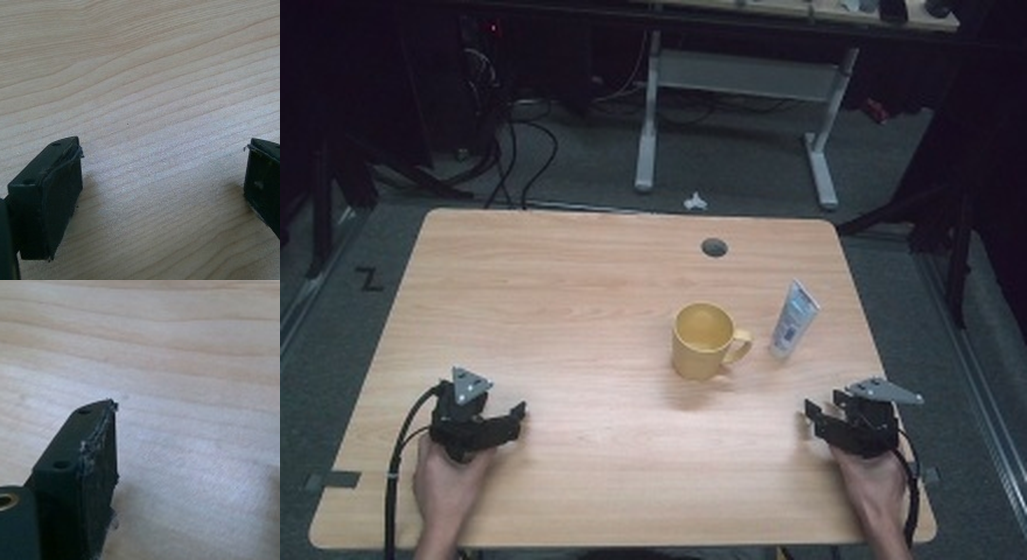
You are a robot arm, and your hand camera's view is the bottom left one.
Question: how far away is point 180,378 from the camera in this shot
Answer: 132 millimetres

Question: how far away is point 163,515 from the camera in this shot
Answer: 109 millimetres

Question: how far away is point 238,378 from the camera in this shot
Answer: 130 millimetres

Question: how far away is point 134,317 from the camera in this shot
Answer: 147 millimetres

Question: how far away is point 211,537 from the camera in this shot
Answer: 105 millimetres

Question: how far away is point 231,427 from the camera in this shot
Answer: 121 millimetres

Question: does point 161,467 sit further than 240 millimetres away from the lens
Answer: no

